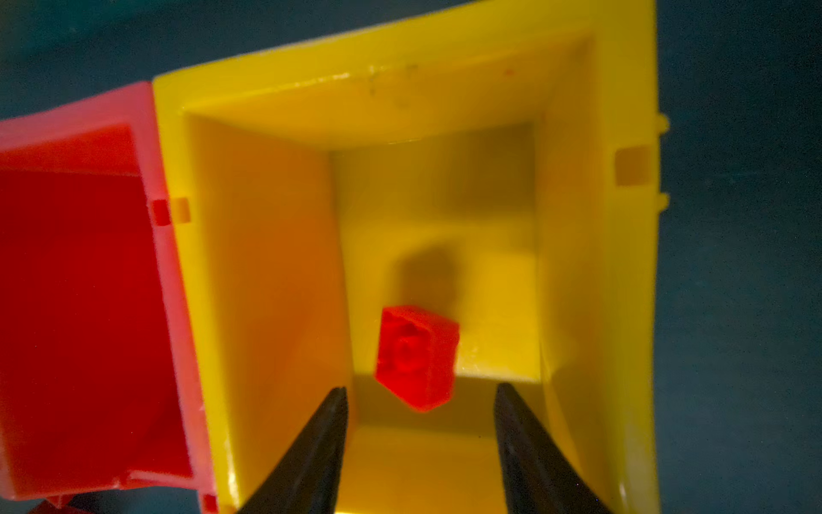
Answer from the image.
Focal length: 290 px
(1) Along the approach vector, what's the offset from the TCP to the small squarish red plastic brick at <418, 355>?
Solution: about 27 mm
